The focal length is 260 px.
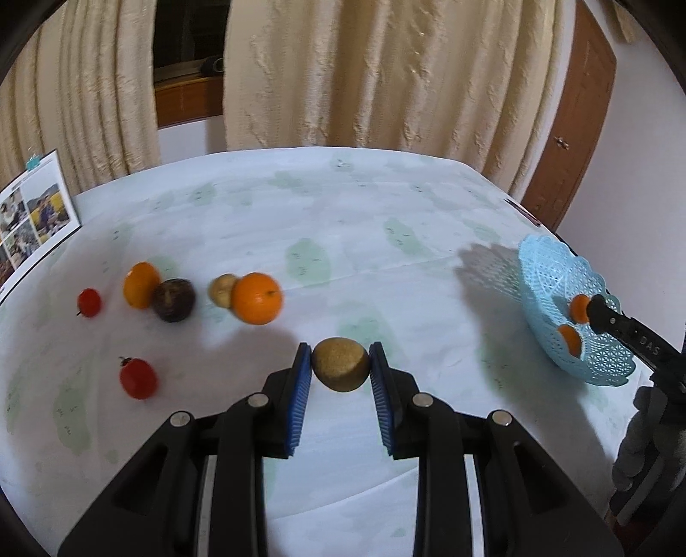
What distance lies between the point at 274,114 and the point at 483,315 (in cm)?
62.3

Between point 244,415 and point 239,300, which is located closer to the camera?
point 244,415

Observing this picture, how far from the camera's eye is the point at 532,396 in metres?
0.174

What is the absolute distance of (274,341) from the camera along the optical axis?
19.3 centimetres

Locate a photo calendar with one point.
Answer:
(31,218)

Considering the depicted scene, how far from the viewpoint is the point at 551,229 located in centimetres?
181.1

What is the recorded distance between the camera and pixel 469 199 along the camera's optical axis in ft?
1.412

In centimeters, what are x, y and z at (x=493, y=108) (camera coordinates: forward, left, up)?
(65.1, -53.7, 61.1)

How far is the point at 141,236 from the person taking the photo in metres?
0.257

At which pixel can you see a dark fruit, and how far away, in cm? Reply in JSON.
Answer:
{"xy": [173, 298], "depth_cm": 18.1}

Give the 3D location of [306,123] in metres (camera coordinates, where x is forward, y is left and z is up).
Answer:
(0.523, 0.076, 0.368)

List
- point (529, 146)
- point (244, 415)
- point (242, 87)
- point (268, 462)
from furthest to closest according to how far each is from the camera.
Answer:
point (529, 146), point (242, 87), point (268, 462), point (244, 415)

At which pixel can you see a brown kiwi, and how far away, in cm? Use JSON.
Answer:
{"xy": [340, 363], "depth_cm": 11.0}

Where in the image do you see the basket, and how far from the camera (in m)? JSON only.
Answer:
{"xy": [545, 274], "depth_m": 0.273}

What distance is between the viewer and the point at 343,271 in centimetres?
25.6

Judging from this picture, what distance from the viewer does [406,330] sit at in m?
0.214

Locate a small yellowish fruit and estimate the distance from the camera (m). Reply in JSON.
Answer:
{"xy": [222, 289], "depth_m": 0.195}

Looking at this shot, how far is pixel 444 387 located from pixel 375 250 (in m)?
0.162

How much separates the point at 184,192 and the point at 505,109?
1072mm

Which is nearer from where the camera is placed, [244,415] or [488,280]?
[244,415]

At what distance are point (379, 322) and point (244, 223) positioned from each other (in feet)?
0.632

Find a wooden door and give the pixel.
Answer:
[570, 128]

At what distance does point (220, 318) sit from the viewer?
0.199 meters
